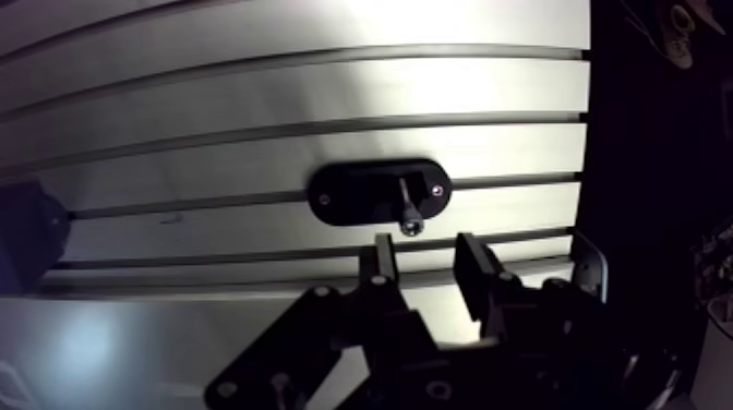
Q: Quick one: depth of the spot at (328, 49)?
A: The camera depth at the spot at (328, 49) is 0.267 m.
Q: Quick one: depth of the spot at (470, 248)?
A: The camera depth at the spot at (470, 248) is 0.160 m.
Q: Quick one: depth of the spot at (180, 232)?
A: The camera depth at the spot at (180, 232) is 0.318 m.
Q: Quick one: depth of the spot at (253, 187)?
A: The camera depth at the spot at (253, 187) is 0.304 m.
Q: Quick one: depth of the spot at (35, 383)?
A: The camera depth at the spot at (35, 383) is 0.387 m.
